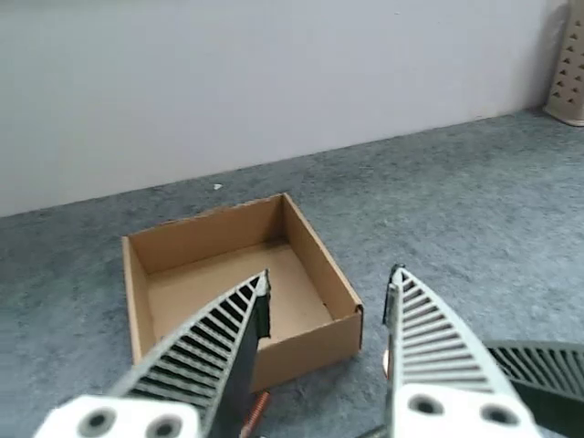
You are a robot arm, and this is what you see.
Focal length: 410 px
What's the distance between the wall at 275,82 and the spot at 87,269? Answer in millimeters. From the wall at 275,82 to the spot at 87,269 it is 282 mm.
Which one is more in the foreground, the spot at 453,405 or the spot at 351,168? Comparing how far the spot at 453,405 and the spot at 351,168 are from the camera, the nearer is the spot at 453,405.
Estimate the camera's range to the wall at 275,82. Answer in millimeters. The camera's distance to the wall at 275,82 comes out to 474 mm.
